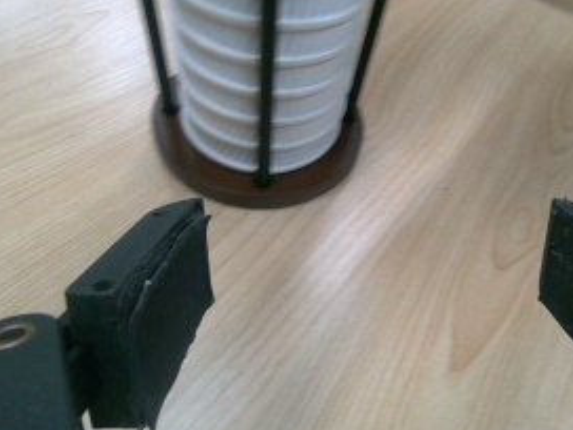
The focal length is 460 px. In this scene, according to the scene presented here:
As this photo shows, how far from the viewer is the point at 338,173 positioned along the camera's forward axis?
21.9 cm

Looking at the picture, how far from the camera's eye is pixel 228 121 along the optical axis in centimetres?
19.2

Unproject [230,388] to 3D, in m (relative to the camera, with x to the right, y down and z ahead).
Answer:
(-0.020, 0.062, 0.168)

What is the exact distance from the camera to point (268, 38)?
147 millimetres

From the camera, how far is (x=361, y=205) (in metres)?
0.222

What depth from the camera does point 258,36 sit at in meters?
0.157

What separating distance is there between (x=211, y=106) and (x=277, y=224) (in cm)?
6.0

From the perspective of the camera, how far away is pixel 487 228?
0.219m

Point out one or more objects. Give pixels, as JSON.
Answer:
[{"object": "dark wire holder", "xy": [266, 87]}]

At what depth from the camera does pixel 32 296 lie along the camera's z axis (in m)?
0.182

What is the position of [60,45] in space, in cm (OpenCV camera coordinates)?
(-13.0, -9.8, 27.1)

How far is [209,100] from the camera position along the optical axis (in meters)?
0.188

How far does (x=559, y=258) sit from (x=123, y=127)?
0.210 meters

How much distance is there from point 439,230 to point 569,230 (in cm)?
13.3

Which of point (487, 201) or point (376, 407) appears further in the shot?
point (487, 201)

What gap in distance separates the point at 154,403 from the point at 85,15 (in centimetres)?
28.3

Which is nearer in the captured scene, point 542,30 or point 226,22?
point 226,22

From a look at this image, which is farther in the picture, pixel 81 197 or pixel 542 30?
pixel 542 30
